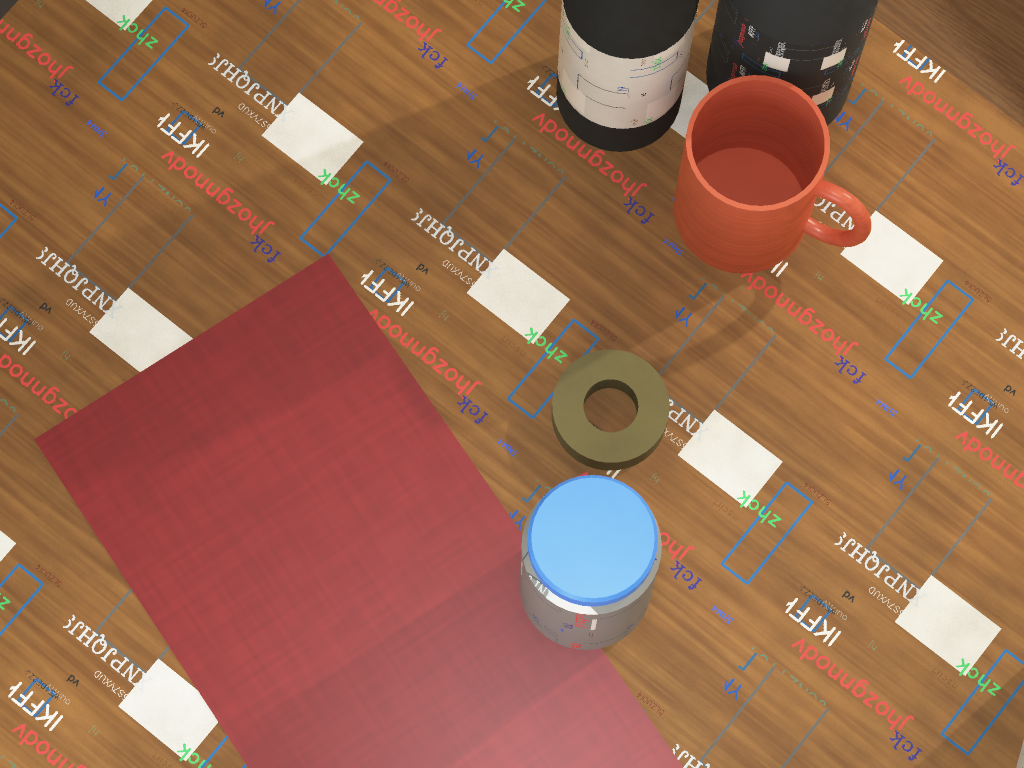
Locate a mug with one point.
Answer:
(757,165)

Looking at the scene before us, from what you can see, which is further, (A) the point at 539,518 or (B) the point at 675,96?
(B) the point at 675,96

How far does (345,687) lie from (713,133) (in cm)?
38.9

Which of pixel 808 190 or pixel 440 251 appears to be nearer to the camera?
pixel 808 190

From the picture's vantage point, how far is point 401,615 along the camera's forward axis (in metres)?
1.741

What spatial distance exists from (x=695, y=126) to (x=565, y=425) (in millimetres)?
188

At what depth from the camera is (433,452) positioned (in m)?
1.768

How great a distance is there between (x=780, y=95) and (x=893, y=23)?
95.8 cm

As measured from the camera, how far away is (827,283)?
1.799 meters

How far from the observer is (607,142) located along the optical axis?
1.807 meters

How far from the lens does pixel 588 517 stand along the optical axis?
162.6cm

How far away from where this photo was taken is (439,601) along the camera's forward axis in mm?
1744

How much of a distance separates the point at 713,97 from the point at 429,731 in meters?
0.395

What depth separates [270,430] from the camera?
1770mm

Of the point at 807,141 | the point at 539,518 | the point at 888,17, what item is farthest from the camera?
the point at 888,17

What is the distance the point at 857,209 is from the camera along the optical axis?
171.3 cm

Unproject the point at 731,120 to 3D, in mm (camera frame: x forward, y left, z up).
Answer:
(1769, -128, 154)

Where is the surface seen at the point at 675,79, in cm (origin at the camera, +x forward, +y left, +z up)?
(174.0, -9.4, 17.5)
